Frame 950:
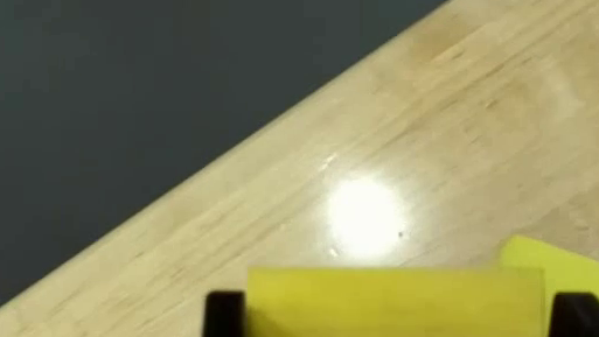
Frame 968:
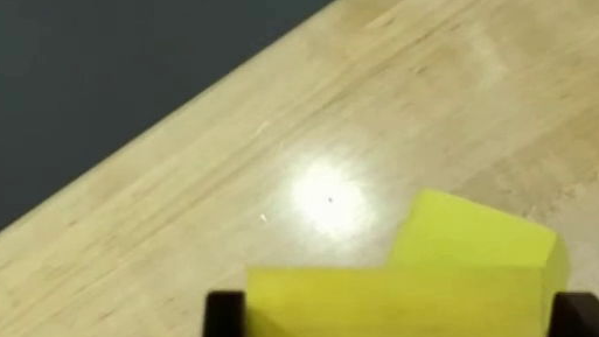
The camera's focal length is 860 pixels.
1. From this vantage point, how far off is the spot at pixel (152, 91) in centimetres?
174.1 centimeters.
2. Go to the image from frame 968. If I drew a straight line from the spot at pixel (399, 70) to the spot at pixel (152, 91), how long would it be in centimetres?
144.6 centimeters.
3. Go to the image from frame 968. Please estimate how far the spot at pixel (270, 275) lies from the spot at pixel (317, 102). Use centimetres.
19.4 centimeters.
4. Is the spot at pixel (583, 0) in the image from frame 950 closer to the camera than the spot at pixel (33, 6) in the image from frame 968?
Yes.
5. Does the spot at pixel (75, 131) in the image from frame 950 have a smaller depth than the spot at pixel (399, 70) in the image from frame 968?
No.
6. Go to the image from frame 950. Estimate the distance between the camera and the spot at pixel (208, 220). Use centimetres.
36.1 centimeters.
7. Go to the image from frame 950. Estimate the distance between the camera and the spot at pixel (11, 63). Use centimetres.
201.9 centimeters.
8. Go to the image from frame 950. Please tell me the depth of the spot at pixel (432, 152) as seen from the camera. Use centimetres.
33.6 centimeters.
